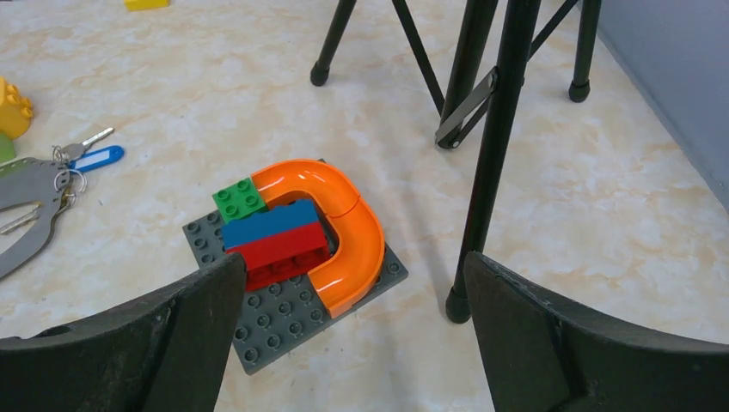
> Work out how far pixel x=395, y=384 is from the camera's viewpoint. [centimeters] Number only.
23.7
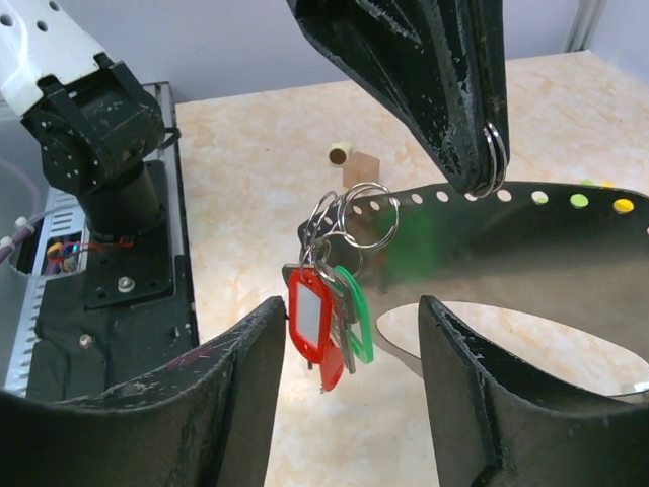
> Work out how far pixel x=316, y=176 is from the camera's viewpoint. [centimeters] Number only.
50.1
